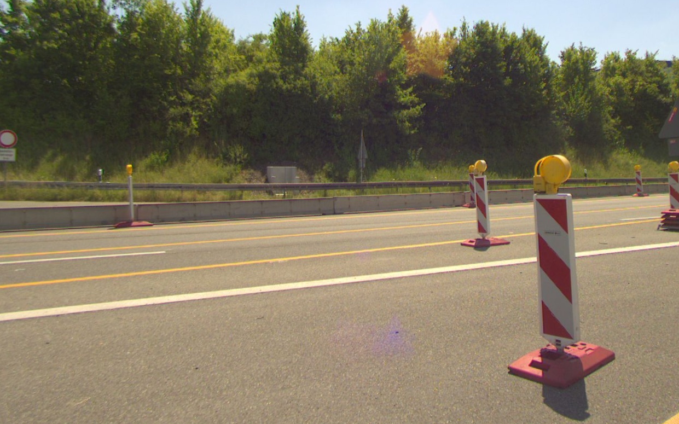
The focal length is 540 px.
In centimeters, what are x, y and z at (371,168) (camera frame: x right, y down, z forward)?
(188, -249, 3175)

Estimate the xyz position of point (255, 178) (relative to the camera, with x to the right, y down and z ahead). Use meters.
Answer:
(-4.43, -1.73, 29.14)

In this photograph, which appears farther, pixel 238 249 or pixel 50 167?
pixel 50 167

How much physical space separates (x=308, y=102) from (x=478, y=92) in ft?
44.3

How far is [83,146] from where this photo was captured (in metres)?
30.0

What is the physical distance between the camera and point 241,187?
82.6ft

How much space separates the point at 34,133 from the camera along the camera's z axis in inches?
1230

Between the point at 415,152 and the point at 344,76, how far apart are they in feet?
21.3

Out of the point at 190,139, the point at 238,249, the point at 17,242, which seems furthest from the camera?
the point at 190,139

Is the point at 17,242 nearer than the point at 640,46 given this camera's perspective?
Yes

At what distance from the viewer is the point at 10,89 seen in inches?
1262

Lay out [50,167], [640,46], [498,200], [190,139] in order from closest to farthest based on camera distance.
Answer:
[498,200] < [50,167] < [190,139] < [640,46]

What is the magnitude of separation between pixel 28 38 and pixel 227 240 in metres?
32.0

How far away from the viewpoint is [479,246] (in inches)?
378

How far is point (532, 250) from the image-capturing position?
9177 mm

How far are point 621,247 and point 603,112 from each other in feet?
133

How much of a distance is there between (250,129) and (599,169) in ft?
82.2

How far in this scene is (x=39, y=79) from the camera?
3218 centimetres

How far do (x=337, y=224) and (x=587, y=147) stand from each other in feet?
114

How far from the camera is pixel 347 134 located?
3349cm

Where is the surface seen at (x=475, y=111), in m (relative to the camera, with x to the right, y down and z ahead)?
(9.76, -6.91, 38.11)

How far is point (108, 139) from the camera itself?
31.1 m

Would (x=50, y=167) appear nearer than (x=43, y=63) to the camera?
Yes
